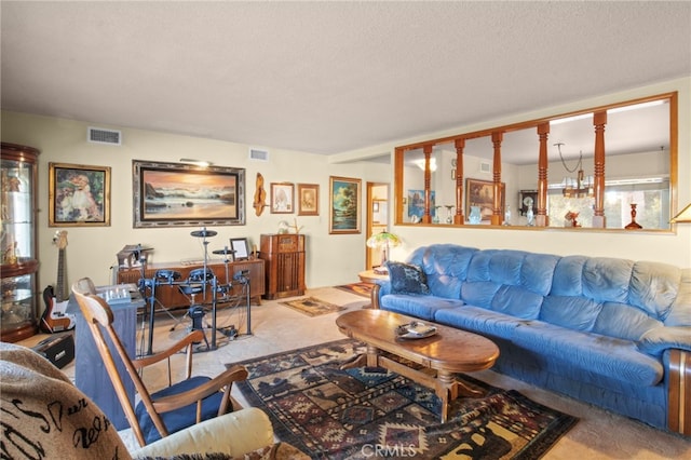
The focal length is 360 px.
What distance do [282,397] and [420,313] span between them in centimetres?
167

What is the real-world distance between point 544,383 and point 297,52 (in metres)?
3.05

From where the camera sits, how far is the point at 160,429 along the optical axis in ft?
4.73

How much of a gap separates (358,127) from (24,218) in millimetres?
3810

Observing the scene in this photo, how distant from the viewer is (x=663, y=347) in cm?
221

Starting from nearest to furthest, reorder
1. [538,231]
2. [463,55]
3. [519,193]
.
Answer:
[463,55] → [538,231] → [519,193]

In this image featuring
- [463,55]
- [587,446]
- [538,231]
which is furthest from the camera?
[538,231]

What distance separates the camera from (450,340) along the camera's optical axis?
256 centimetres

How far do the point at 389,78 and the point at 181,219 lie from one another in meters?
3.59

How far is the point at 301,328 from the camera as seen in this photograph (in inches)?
167

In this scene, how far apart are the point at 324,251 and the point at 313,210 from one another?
79cm

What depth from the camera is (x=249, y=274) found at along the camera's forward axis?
5238mm

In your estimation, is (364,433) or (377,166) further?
(377,166)

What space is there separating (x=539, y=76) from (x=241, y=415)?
3.07m

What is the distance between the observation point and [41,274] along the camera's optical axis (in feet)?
13.5

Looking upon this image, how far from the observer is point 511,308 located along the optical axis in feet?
11.4

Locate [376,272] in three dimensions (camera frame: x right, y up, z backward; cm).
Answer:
(40, -56, -477)

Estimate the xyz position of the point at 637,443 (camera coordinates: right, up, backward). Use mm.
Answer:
(1722, -1257, -2143)

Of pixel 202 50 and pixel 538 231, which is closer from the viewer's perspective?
pixel 202 50

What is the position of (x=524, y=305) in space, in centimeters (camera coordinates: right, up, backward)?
(168, -70, -341)

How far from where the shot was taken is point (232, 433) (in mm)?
1275

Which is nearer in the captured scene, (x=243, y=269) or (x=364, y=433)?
(x=364, y=433)

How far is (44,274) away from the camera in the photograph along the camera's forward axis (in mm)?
4137
